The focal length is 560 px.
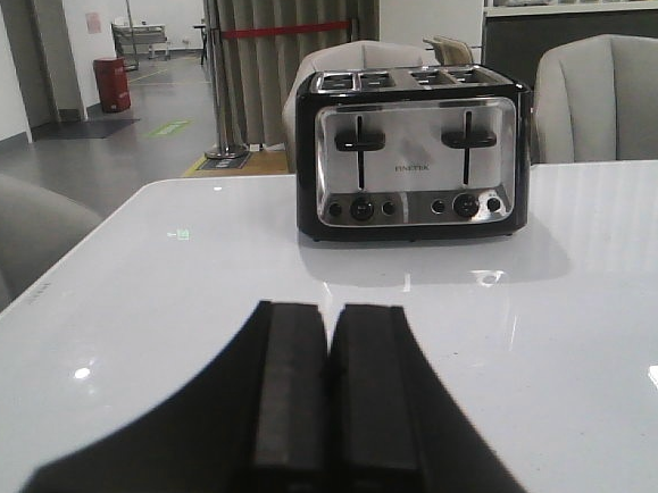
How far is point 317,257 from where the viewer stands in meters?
0.622

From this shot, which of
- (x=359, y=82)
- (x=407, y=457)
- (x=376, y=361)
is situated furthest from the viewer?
(x=359, y=82)

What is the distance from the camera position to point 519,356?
1.436 feet

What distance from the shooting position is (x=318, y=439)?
3.17 inches

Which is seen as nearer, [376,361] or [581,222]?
[376,361]

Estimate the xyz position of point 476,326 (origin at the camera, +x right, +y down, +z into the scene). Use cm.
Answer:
(12.5, 6.8, 47.8)

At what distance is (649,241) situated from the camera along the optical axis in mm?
622

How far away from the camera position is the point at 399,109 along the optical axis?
580 millimetres

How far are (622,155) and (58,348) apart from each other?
1.321 m

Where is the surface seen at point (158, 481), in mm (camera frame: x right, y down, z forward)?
(-19, 26, 64)

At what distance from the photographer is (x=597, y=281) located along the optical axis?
545 millimetres

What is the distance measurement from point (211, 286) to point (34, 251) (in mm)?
270

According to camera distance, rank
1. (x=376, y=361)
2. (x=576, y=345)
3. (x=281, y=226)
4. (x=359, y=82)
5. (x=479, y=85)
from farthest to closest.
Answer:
(x=281, y=226) > (x=359, y=82) > (x=479, y=85) > (x=576, y=345) > (x=376, y=361)

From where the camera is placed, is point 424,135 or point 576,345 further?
point 424,135

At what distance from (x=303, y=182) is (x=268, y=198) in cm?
20.8

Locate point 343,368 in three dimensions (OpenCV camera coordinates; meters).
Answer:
(0.002, 0.020, 0.094)

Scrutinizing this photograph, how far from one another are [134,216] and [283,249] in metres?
0.256

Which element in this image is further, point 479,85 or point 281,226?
point 281,226

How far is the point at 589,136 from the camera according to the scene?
134.1cm

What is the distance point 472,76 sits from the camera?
0.675m

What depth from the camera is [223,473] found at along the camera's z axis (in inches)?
2.63

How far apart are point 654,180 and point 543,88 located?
0.546m
